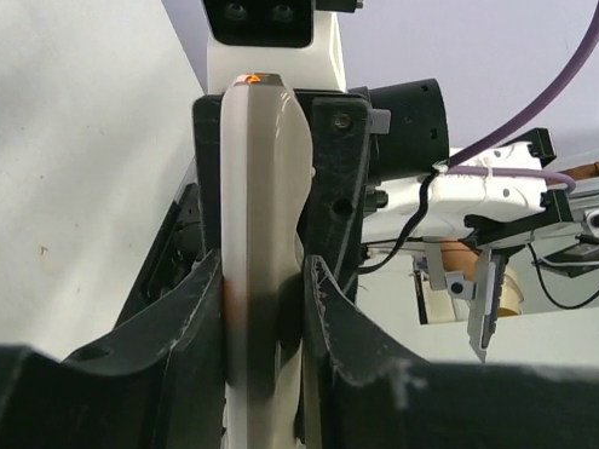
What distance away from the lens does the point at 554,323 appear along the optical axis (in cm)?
261.1

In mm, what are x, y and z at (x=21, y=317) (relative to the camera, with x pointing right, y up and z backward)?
(-206, -69, -343)

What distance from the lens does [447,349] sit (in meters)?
2.627

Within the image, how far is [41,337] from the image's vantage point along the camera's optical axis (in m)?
0.358

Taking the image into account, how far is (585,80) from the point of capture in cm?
72.4

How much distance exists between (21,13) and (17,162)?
0.441 ft

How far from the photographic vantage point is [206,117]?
17.9 centimetres

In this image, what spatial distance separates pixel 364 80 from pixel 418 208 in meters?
0.416

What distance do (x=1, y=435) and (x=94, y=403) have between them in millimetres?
14

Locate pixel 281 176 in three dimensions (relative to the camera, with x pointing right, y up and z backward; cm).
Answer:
(-0.5, 1.2, -11.7)

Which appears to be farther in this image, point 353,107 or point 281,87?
point 353,107

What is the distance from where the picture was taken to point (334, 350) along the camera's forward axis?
77 mm

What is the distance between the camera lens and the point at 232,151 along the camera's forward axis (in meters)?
0.114

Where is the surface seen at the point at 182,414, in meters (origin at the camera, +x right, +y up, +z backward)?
(-0.018, -0.029, -0.073)

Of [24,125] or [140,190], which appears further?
[140,190]

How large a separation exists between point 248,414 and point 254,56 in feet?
0.451

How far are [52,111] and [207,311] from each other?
0.385 meters

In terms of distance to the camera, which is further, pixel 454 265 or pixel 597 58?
pixel 454 265

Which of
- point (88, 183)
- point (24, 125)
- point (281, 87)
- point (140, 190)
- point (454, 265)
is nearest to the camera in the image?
point (281, 87)

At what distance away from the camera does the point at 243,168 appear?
0.114 metres

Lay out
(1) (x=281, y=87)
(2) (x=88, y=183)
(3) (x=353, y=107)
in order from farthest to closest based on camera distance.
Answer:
(2) (x=88, y=183)
(3) (x=353, y=107)
(1) (x=281, y=87)

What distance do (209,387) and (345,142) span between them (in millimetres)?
111

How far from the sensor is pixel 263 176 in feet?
0.377
